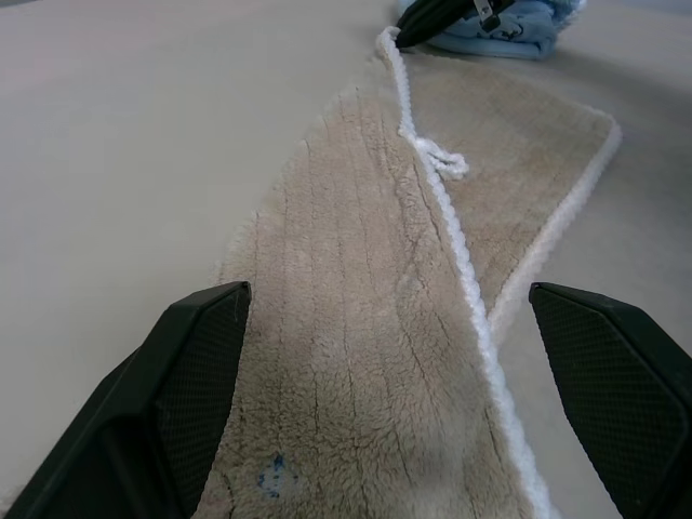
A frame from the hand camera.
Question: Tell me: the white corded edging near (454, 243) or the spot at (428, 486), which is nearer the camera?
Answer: The spot at (428, 486)

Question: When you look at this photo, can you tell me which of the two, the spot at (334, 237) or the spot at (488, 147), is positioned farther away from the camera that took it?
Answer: The spot at (488, 147)

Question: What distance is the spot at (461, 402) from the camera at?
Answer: 14.1 centimeters

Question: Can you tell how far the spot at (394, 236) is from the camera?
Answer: 19.9 centimeters

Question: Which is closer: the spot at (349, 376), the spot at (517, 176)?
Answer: The spot at (349, 376)

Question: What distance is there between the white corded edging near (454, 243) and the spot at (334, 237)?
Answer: 5.4 centimeters

